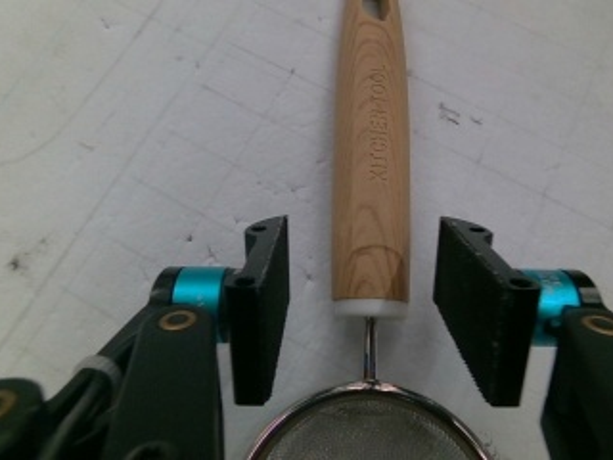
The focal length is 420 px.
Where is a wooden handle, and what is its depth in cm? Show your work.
Location: (370, 192)
Edges: (336, 151), (407, 151)
Size in pixels = 407 - 336 = 71 px
Physical size ≈ 2.1 cm
Depth = focal length × physical size / size in pixels = 420 × 2.1 / 71 = 12.4 cm
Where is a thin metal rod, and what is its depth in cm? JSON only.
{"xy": [370, 336], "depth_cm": 11.3}
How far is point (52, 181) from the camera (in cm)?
13.2
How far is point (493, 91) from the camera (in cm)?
14.6
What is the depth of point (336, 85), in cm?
13.3
